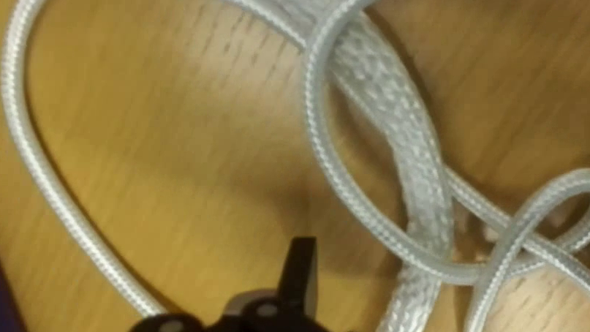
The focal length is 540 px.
From the viewpoint of this photo, pixel <25, 11> is 168 mm away.
Measured in 3D, the distance from the thick flat braid at <395, 100> to pixel <25, 11> is 110 mm.
The range from the camera to pixel <503, 206> is 155 mm.
